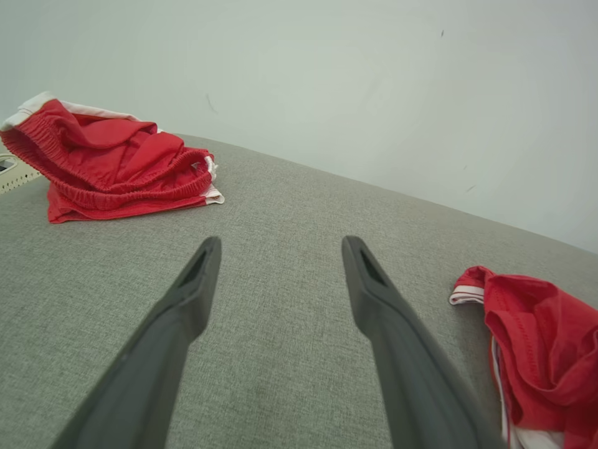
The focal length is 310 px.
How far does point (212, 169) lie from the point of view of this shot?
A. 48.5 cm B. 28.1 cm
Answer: B. 28.1 cm
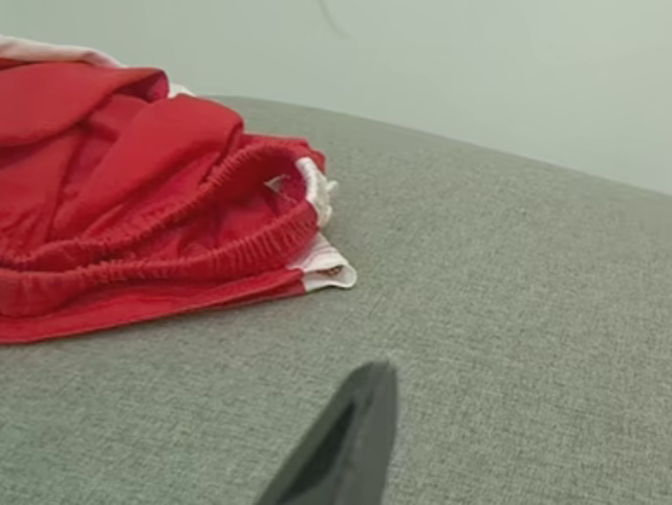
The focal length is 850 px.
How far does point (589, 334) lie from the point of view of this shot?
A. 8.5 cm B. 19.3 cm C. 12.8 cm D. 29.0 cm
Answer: D. 29.0 cm
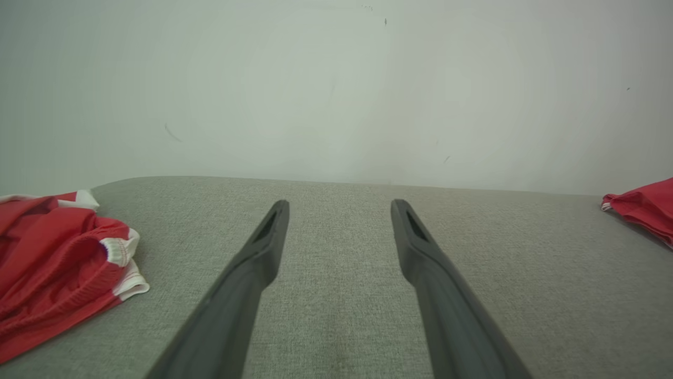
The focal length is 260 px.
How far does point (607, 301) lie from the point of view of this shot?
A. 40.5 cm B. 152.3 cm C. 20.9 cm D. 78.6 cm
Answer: C. 20.9 cm
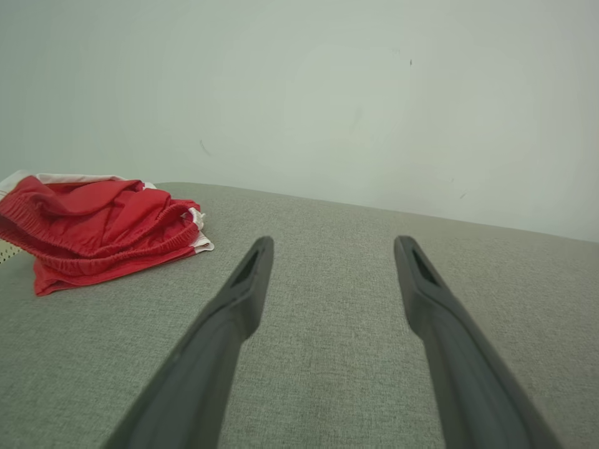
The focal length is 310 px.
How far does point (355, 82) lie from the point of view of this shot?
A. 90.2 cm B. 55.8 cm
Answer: B. 55.8 cm
